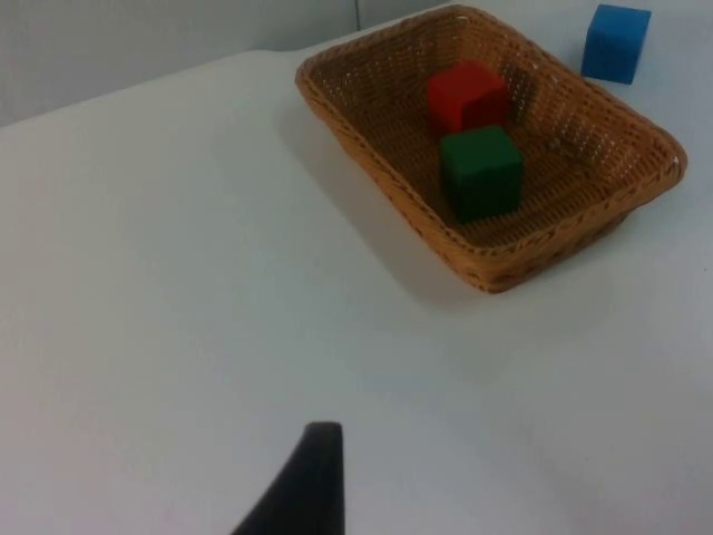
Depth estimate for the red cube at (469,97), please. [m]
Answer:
0.555 m
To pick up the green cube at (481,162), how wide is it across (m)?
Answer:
0.065 m
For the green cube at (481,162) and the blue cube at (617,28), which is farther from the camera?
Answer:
the blue cube
